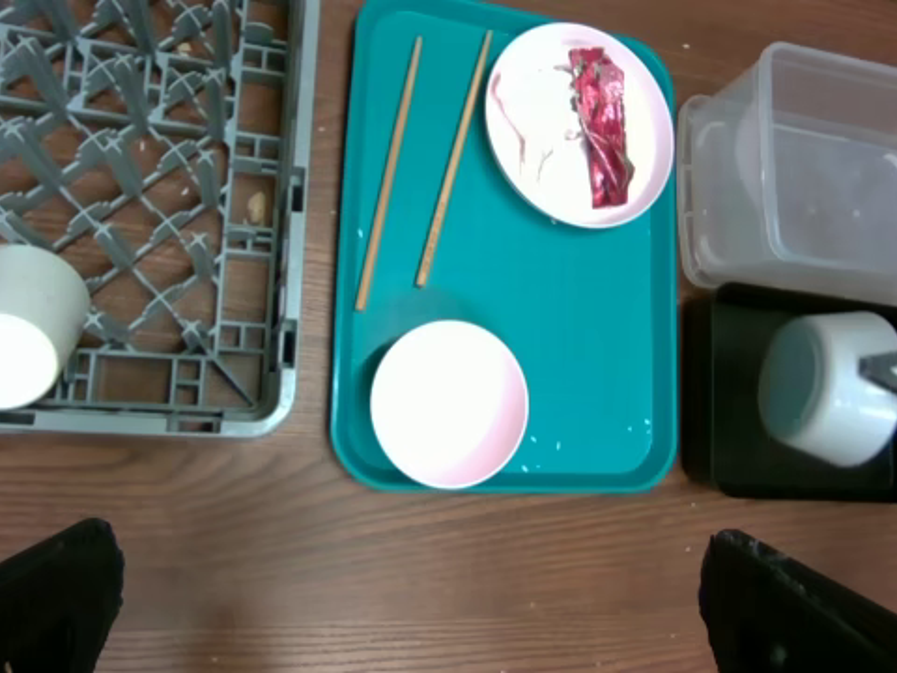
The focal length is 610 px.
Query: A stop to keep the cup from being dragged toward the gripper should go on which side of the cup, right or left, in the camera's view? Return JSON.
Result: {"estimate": "right"}
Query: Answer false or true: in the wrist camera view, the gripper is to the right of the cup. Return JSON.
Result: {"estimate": "true"}
